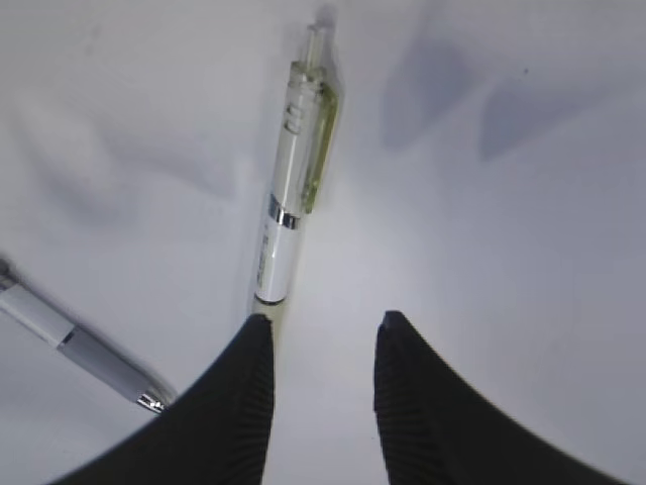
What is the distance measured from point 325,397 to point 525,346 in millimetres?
86

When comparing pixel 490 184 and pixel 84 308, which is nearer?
pixel 490 184

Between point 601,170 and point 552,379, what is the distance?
3.40 inches

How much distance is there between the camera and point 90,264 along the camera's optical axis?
0.659ft

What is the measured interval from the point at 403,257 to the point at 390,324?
2.81 inches

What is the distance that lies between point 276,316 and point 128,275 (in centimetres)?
6.3

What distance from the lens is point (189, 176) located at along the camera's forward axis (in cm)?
17.6

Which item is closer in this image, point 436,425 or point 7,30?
point 436,425

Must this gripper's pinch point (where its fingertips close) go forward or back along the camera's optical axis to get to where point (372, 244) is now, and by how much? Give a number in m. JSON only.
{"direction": "forward", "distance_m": 0.056}

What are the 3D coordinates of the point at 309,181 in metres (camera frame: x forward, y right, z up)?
(0.163, -0.005, 0.014)

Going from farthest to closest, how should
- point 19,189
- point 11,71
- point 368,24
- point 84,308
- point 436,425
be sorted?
point 84,308 → point 19,189 → point 11,71 → point 368,24 → point 436,425

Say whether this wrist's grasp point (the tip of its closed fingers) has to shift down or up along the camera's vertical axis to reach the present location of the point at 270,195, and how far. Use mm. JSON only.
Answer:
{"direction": "up", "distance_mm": 35}

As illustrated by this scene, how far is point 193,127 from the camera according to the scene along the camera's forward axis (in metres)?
0.167

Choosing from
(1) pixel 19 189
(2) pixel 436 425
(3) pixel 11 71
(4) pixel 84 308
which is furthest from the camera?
(4) pixel 84 308

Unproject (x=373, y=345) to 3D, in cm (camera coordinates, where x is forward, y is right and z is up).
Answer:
(19.9, 2.0, -4.9)

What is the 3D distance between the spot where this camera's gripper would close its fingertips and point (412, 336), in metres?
0.027

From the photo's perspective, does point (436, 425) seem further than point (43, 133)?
No

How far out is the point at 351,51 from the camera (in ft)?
0.489

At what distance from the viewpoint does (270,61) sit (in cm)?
15.4

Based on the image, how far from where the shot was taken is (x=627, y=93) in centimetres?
14.3

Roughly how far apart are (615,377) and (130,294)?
0.631 ft

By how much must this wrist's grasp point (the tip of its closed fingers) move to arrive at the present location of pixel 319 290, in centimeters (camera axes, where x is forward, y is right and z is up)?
(6.9, -0.1, -0.1)

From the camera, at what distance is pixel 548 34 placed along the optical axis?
0.139m

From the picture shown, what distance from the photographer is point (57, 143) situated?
178mm

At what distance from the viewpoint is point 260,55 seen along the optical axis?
153mm

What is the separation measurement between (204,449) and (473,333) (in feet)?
0.467

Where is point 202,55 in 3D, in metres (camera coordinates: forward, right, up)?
(0.156, -0.038, 0.053)
